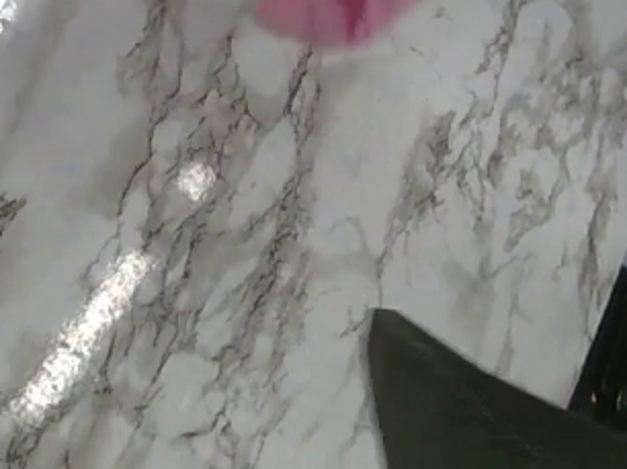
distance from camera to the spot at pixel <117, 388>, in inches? 14.0 inches
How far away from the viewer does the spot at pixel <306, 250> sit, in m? 0.442 metres
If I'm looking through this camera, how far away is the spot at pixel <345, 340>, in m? 0.454 metres
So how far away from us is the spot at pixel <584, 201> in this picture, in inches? 25.1 inches
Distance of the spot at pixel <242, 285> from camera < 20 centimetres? No
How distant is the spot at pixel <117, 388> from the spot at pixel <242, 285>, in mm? 87 millimetres
